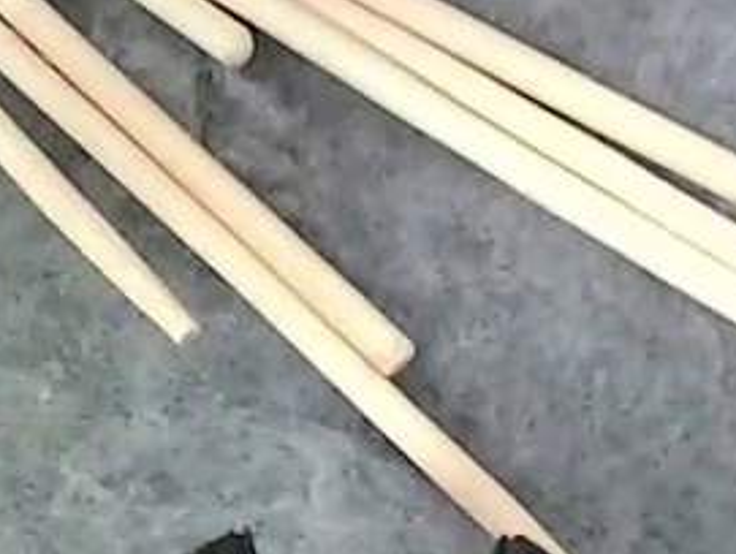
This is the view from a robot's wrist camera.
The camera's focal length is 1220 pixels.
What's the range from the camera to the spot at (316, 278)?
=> About 0.16 metres
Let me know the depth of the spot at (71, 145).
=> About 0.17 metres
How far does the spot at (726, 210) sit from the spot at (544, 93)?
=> About 0.03 metres
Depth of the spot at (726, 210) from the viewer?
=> About 0.16 metres
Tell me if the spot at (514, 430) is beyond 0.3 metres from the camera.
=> No
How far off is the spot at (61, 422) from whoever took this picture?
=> About 0.17 metres
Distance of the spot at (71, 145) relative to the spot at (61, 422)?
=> About 0.04 metres
